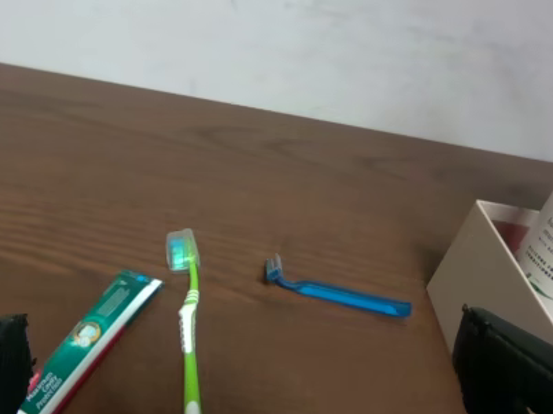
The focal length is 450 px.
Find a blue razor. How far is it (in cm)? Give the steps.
Position in the image: (398, 308)
Endpoints: (266, 266), (405, 317)
Size in pixels = √((405 - 266)² + (317 - 266)²) = 148 px
Actual size ≈ 10.9 cm
Distance = focal length × actual size / size in pixels = 450 × 10.9 / 148 = 33.1 cm
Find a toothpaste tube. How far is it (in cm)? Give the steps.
Position in the image: (73, 361)
Endpoints: (68, 336), (98, 360)
Size in pixels = √((98 - 68)² + (360 - 336)²) = 38 px
Actual size ≈ 2.2 cm
Distance = focal length × actual size / size in pixels = 450 × 2.2 / 38 = 26.1 cm
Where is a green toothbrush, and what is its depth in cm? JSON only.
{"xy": [183, 259], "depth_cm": 33.0}
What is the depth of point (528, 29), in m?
0.54
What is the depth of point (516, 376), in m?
0.07
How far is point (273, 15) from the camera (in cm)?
54.9
